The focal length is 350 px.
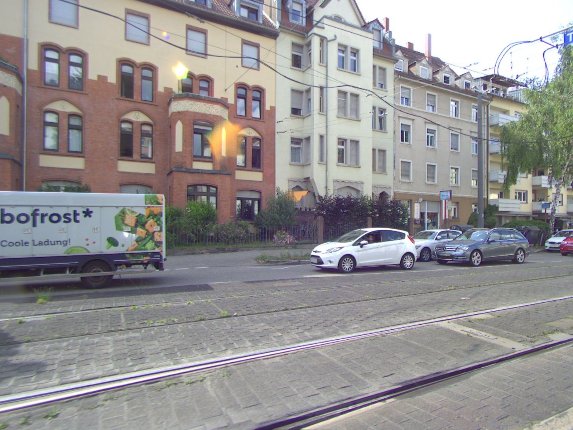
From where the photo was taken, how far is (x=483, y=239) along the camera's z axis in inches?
537

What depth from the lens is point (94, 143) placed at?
20.5 m

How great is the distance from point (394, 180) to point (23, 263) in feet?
89.7

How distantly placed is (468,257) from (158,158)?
1792 cm

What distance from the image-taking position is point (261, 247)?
17.9m

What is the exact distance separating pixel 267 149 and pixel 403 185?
13.1m

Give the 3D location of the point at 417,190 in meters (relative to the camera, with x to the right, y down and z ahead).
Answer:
(11.97, -2.15, 31.63)

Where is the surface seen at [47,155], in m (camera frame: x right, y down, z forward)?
(-12.86, -3.09, 19.64)

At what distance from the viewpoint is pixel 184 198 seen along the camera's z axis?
68.0 feet

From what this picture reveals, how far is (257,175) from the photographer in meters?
25.0

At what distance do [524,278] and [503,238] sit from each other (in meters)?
5.96

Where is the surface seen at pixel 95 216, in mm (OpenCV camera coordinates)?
(-4594, 39, 8739)

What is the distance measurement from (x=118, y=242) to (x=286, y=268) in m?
5.45

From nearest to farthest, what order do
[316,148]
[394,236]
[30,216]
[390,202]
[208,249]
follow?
[30,216] → [394,236] → [208,249] → [390,202] → [316,148]

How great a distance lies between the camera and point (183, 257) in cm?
1523

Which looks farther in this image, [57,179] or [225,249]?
[57,179]

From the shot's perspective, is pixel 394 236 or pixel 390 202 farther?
pixel 390 202

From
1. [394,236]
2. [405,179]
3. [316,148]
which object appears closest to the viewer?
[394,236]

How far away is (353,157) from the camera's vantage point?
26.9m

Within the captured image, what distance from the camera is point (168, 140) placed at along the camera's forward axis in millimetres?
20984

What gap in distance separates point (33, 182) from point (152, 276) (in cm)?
1319

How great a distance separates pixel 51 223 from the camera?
838cm

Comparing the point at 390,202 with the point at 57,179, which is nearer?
the point at 57,179
